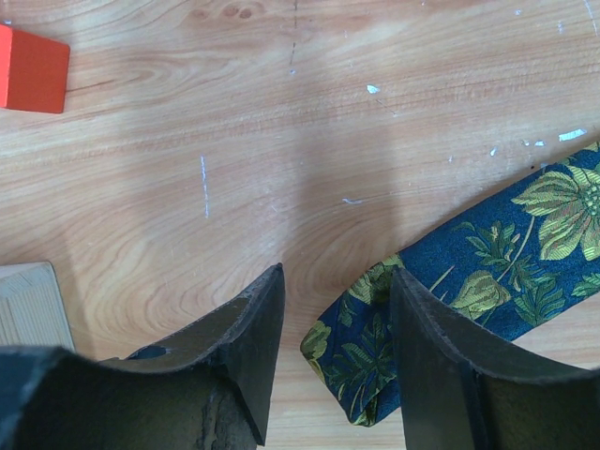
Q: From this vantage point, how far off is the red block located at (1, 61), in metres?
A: 0.136 m
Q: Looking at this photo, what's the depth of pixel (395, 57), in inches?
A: 5.4 in
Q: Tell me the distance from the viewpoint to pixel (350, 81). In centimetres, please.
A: 14.0 cm
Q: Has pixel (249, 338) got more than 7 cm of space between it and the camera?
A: yes
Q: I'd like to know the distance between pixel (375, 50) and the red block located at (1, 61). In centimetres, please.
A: 11.9 cm
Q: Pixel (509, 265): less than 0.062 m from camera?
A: no
